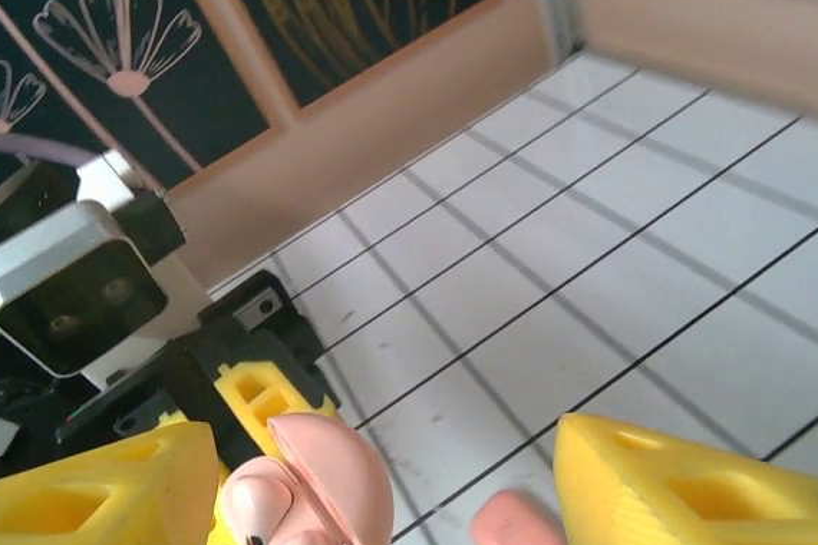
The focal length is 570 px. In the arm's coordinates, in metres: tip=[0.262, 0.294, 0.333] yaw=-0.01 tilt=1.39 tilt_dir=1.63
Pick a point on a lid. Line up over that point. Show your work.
Lid: pixel (339, 465)
Going straight down, the gripper lands: below the image
Error right in the image ≈ -0.023 m
Error up in the image ≈ 0.021 m
Image right, in the arm's axes = (cos(yaw), sin(yaw)) = (cos(-0.01), sin(-0.01)) = (1.000, -0.010)
Image up, in the arm's axes = (-sin(yaw), cos(yaw)) = (0.010, 1.000)
Move = error right * image right + error up * image up = -0.023 * (1.000, -0.010) + 0.021 * (0.010, 1.000) = (-0.023, 0.021) m
Target = tip + move = (0.262, 0.294) + (-0.023, 0.021) = (0.239, 0.315) m
Distance to move = sqrt((-0.023)^2 + 0.021^2) = 0.031 m
Already lined up (within 0.02 m)? 0.031 >= 0.02, so no
